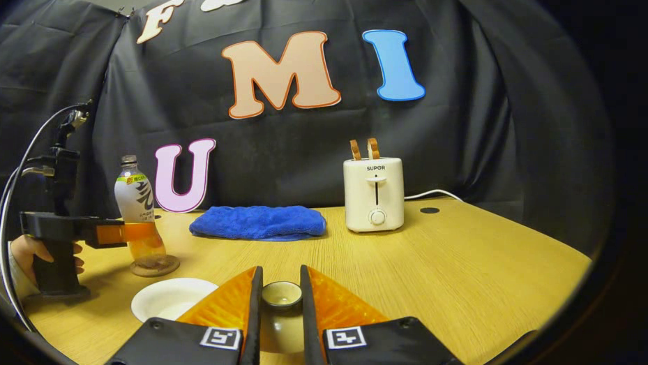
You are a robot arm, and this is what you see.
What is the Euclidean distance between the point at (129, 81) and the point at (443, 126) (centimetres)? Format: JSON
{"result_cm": 140.7}
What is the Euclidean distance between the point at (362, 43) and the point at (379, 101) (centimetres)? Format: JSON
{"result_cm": 25.4}
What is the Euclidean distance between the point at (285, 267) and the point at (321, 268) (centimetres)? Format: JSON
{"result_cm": 5.9}
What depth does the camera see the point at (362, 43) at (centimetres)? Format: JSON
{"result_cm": 64.2}
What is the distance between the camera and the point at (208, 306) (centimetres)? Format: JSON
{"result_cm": 8.6}
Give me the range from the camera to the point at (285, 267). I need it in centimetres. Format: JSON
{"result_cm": 34.0}
